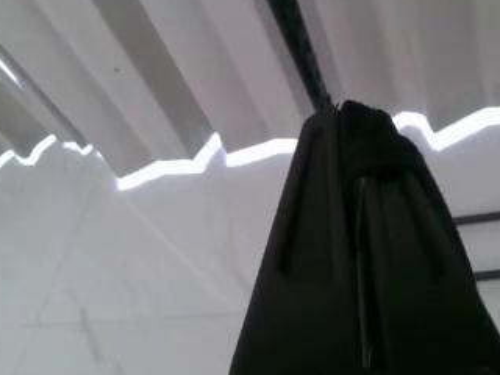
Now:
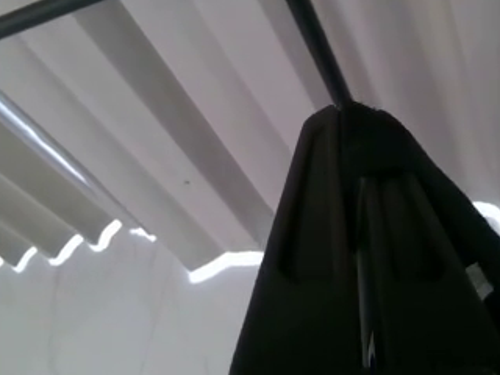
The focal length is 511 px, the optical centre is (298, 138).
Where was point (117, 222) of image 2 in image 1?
[52, 137]
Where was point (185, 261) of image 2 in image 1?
[114, 167]
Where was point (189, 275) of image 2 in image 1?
[118, 182]
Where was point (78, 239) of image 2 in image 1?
[10, 154]
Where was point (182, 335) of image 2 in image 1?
[105, 238]
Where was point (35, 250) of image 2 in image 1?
out of view
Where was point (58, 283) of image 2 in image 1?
out of view
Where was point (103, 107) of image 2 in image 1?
out of view
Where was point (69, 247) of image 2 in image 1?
out of view
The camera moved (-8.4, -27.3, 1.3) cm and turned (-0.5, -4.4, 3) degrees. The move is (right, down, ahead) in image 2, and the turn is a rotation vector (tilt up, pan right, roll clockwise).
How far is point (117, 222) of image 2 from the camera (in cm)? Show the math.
In image 1: (52, 137)
Lens distortion: small
Without the rotation = (52, 137) rotated by (0.5, 4.4, -3) degrees = (99, 144)
Disparity in y = 144 - 222 = -78 px
Pixels from centre = 144 - 138 = 6 px
Depth = (focal length · move down - pixels from centre · move ahead) / disparity = (511 · (-27.3) - 6 · 1.3) / (-78) = (-13950.3 - 7.8) / (-78) = -13958.1 / (-78) = 179.0 cm
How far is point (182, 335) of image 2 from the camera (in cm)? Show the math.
In image 1: (105, 238)
Lens distortion: small
Without the rotation = (105, 238) rotated by (0.5, 4.4, -3) degrees = (154, 240)
Disparity in y = 240 - 335 = -95 px
Pixels from centre = 240 - 138 = 102 px
Depth = (focal length · move down - pixels from centre · move ahead) / disparity = (511 · (-27.3) - 102 · 1.3) / (-95) = (-13950.3 - 132.6) / (-95) = -14082.9 / (-95) = 148.2 cm
